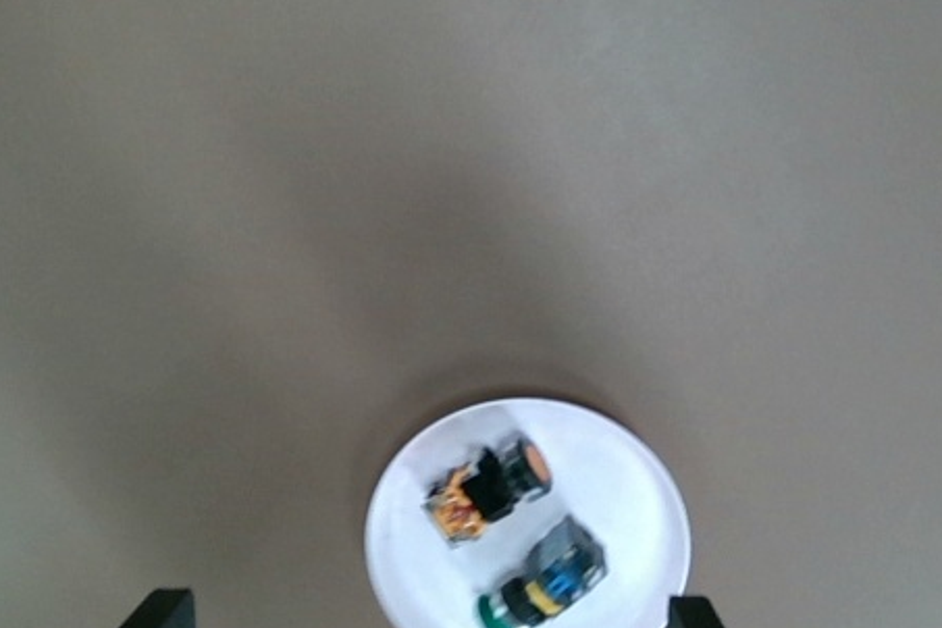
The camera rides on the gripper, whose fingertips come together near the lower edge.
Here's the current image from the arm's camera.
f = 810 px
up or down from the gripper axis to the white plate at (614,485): Down.
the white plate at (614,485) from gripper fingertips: 0.312 meters.
